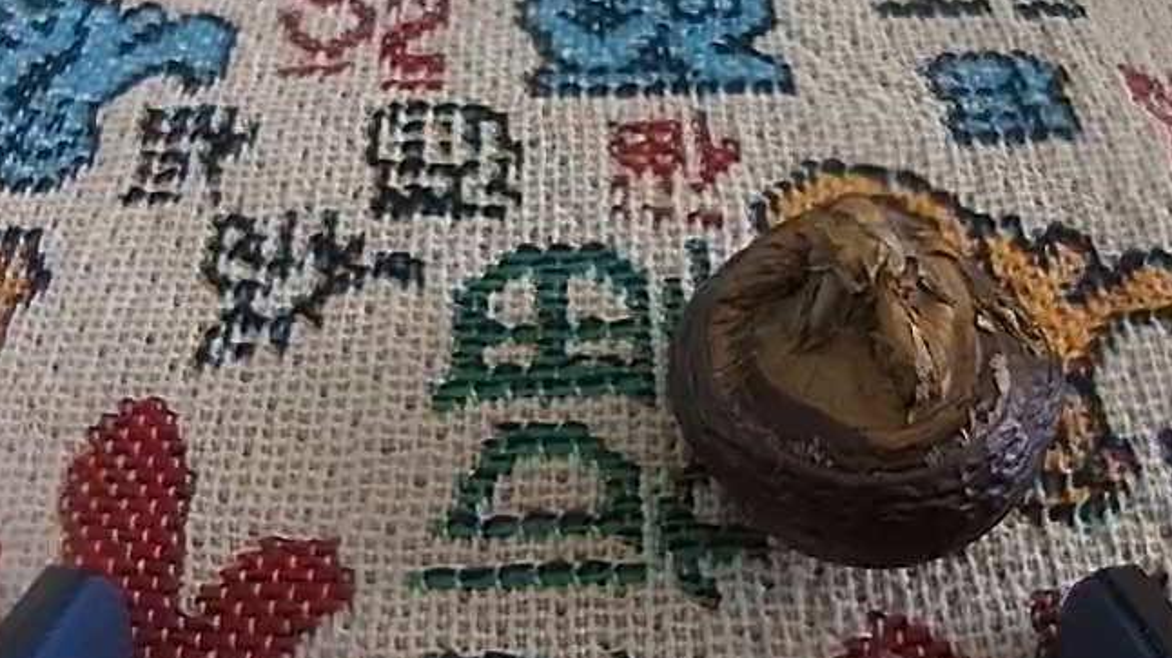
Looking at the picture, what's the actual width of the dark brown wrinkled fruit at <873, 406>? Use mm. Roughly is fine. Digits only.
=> 38
